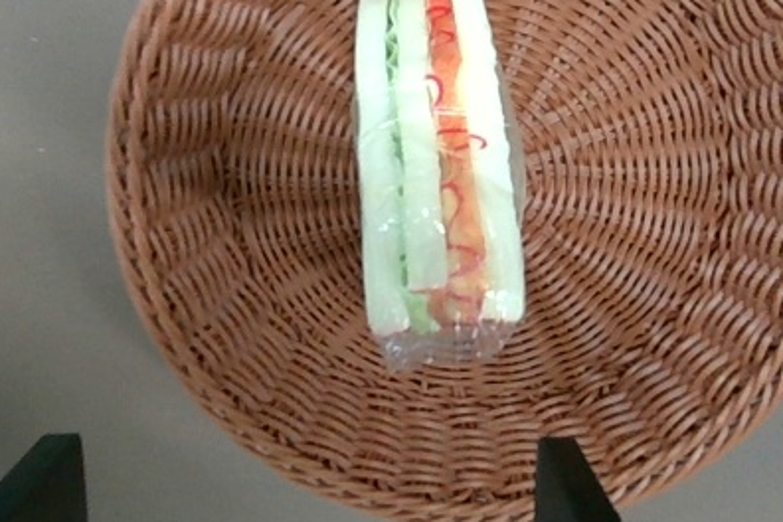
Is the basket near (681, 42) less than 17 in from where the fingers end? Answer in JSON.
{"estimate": true}
